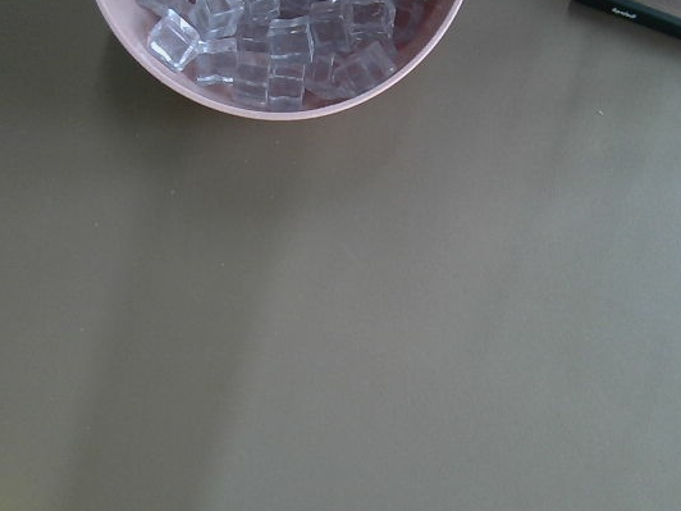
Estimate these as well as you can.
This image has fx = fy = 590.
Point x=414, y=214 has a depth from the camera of 395 mm.
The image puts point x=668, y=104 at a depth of 399 mm.
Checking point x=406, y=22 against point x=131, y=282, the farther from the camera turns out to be point x=131, y=282.
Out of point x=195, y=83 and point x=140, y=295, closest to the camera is point x=195, y=83.
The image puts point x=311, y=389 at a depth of 397 mm.
